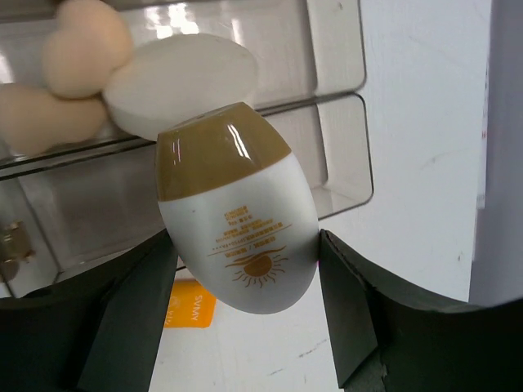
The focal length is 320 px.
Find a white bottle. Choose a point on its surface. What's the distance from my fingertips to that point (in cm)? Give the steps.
Where the fingertips would meet: at (248, 236), depth ≈ 14.9 cm
White bottle: at (239, 211), depth ≈ 11.9 cm
Forward = object depth − fingertip depth = 11.9 − 14.9 = -3.0 cm
Right of the fingertips ≈ -0.2 cm
Down from the fingertips ≈ -1.2 cm
Distance = √(forward² + right² + down²) = √((-3.0)² + (-0.2)² + (-1.2)²) = 3.2 cm
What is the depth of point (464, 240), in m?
0.366
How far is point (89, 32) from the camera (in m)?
0.162
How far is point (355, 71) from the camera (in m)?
0.267
